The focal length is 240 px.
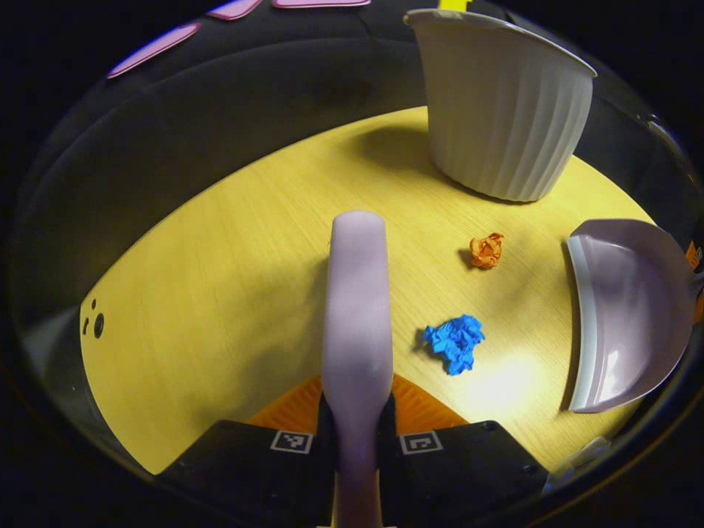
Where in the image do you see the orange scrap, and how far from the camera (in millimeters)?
(486, 251), 178 millimeters

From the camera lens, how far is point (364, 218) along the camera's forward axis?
0.14m

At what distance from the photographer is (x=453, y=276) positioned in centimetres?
18.6

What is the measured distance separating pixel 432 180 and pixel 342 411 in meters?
0.27

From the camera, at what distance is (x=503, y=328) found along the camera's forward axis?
0.15 metres

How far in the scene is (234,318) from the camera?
18.9 cm

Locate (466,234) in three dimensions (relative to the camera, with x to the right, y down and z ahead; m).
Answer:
(0.111, -0.033, 0.207)

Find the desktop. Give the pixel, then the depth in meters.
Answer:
(229, 293), 0.201 meters

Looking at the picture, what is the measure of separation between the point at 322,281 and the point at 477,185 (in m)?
0.20

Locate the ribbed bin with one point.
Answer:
[504,110]

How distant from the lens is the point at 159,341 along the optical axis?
175 millimetres

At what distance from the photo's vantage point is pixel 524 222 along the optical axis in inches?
8.15

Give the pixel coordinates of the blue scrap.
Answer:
(455, 342)

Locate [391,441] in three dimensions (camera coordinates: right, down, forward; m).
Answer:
(0.015, 0.077, 0.065)

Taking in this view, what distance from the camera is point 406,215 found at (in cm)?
22.6

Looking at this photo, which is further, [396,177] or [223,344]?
[396,177]

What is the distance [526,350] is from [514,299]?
0.173ft

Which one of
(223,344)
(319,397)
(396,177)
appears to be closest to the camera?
(319,397)

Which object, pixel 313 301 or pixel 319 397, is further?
pixel 313 301

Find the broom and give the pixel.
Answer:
[358, 308]

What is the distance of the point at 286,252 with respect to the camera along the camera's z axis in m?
0.22

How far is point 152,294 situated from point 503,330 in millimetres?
369
